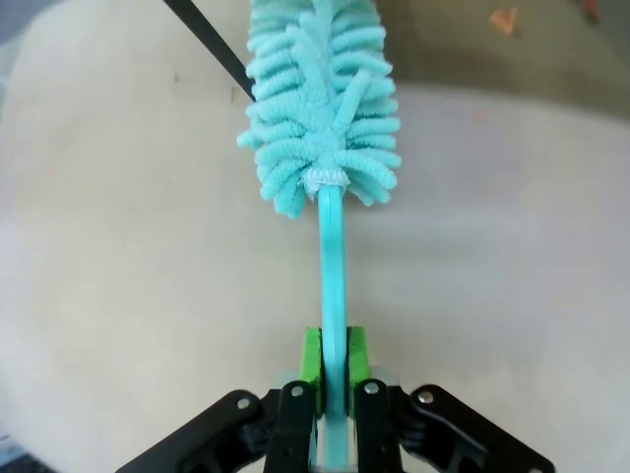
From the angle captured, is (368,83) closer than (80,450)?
Yes

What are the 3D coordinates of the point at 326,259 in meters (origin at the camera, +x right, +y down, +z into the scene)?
(0.005, 0.005, 0.127)

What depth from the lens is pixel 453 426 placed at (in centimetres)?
8.3

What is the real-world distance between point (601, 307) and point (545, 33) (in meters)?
0.22

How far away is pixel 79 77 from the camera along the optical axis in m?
0.29

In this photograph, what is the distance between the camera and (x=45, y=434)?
0.967ft

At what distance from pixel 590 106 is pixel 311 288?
25.6cm

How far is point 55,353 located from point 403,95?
39.7cm

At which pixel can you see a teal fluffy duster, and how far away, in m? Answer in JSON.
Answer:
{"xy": [320, 109], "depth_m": 0.123}

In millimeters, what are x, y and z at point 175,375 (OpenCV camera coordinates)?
(-109, 104, 256)

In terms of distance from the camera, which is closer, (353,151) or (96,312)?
(353,151)

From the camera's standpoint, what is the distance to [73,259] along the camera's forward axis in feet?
0.92

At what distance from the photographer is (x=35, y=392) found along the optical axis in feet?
0.97

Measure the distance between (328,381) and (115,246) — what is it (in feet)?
0.76

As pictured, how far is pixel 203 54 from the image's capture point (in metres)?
0.26

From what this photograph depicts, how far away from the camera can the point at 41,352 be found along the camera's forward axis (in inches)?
11.47

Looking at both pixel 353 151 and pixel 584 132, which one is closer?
pixel 353 151

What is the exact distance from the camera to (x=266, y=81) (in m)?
0.12
